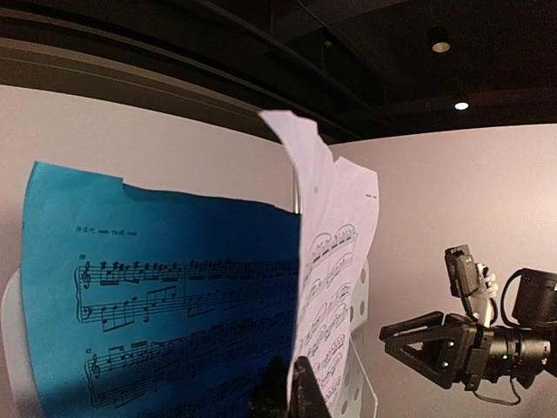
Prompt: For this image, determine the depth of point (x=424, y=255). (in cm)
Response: Approx. 64.5 cm.

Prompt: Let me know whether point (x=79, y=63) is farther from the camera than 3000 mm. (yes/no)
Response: No.

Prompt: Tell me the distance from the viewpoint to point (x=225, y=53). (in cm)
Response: Approx. 239.9 cm.

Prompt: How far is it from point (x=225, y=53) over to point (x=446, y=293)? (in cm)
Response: Approx. 264.6 cm.

